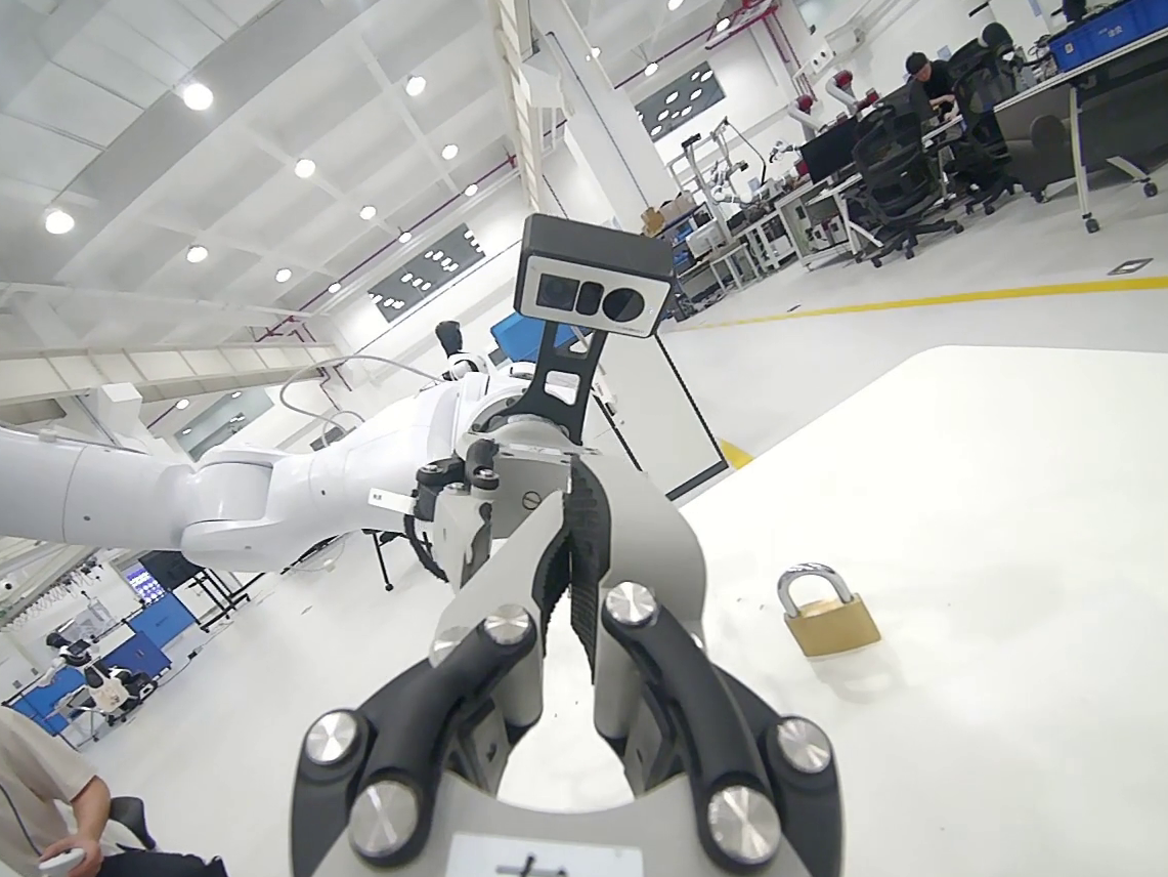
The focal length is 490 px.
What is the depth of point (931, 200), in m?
3.280
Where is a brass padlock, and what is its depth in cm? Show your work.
Position in the image: (825, 626)
Edges: (789, 628), (853, 594)
Size in the image = √((853 − 789)² + (628 − 594)²) = 72 px
Physical size ≈ 3.9 cm
Distance from the camera = focal length × physical size ÷ size in the image = 490 × 3.9 ÷ 72 = 26.5 cm
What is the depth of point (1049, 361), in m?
0.381
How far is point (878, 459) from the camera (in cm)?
41.8
